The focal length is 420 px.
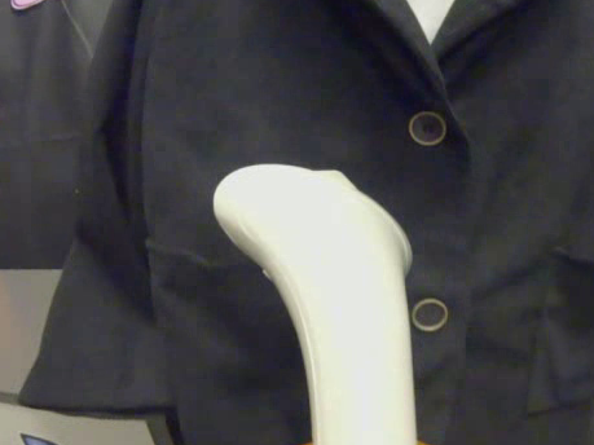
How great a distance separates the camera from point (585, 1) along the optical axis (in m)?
0.24

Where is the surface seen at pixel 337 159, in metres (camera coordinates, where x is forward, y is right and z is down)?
(0.237, 0.022, -0.042)

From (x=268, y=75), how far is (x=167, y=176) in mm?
89

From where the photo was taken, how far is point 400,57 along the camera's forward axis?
21.5 cm

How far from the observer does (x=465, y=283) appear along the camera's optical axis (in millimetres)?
227

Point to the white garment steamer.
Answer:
(343, 352)

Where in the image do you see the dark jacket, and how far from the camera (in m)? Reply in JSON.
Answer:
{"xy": [311, 69], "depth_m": 0.234}

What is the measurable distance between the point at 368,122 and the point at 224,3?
0.446ft

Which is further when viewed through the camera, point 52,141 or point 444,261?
point 52,141

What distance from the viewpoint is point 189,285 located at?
0.24 m

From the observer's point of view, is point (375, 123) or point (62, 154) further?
point (62, 154)

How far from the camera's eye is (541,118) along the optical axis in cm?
24.8

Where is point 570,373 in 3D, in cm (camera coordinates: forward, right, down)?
(25.3, 21.0, 13.1)

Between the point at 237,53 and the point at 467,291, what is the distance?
21.6cm

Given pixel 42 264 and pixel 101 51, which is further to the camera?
pixel 42 264

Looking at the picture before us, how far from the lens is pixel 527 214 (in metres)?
0.25

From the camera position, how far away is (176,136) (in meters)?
0.24

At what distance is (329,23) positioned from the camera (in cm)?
22.9

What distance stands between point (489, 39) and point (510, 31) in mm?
21
